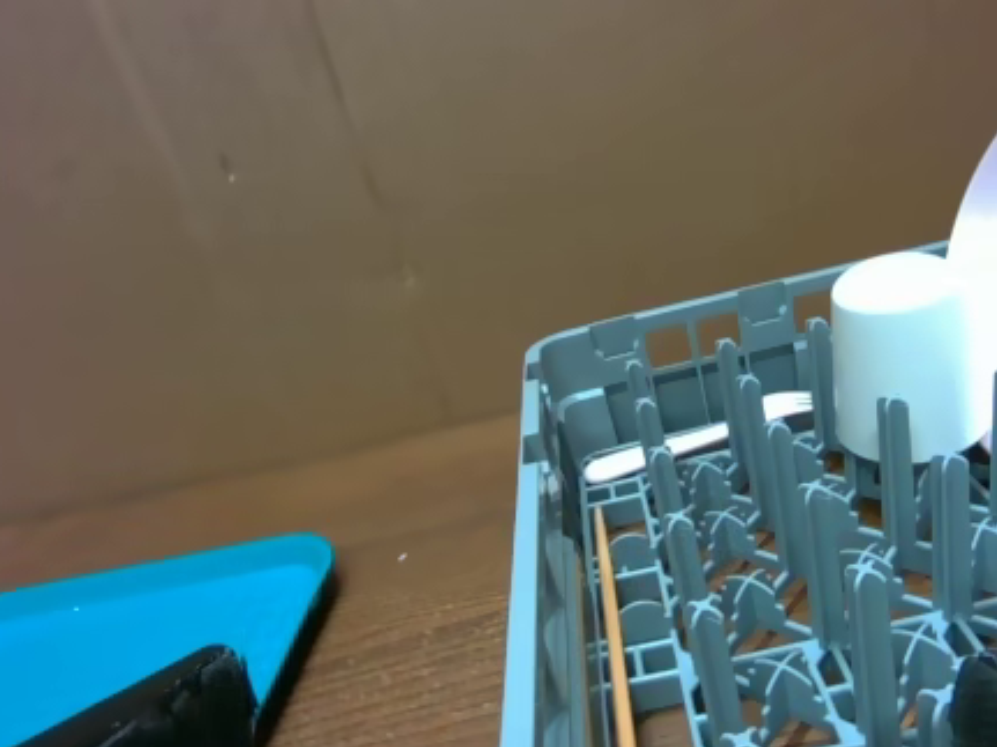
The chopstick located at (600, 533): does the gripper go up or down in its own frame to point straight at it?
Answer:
down
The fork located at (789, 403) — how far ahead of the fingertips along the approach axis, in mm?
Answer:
374mm
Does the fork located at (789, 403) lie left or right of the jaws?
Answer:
right
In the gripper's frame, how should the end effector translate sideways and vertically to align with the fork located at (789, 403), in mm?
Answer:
right: 119mm; down: 125mm
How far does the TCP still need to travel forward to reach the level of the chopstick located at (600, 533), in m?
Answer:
0.283m
